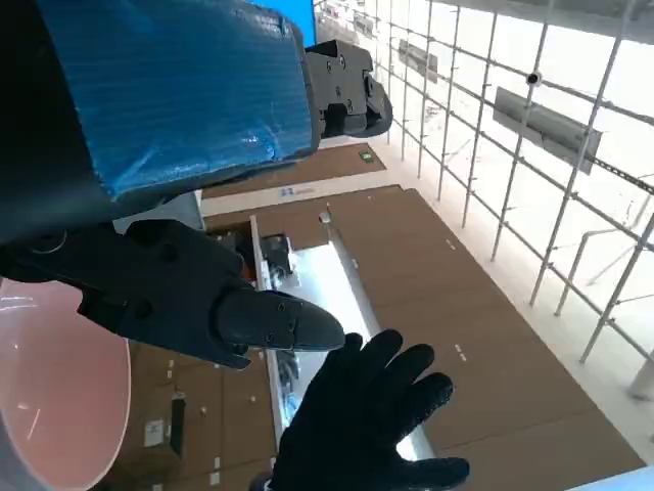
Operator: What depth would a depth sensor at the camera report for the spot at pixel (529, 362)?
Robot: Around 2.37 m
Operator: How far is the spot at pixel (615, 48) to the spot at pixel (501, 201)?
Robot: Around 1.50 m
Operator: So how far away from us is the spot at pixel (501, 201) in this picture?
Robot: Around 3.53 m
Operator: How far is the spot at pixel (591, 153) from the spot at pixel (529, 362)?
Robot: Around 1.36 m
